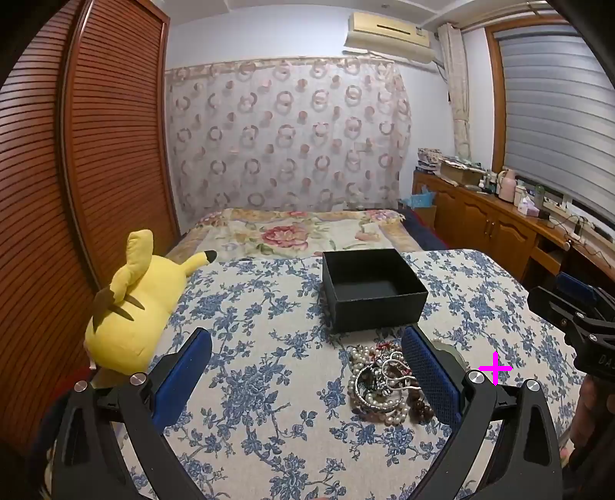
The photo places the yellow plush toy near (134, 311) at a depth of 45.7 centimeters.
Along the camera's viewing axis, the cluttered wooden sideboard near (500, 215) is 112.5 centimeters out.
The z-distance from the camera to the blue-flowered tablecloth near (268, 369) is 25.5 centimeters.
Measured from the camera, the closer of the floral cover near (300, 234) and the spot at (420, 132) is the floral cover near (300, 234).
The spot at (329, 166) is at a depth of 206.8 centimeters.
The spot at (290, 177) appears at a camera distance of 208.8 centimeters.
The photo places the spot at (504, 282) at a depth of 37.4 centimeters.
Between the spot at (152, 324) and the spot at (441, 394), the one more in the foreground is the spot at (441, 394).
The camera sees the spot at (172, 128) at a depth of 169.9 centimeters.
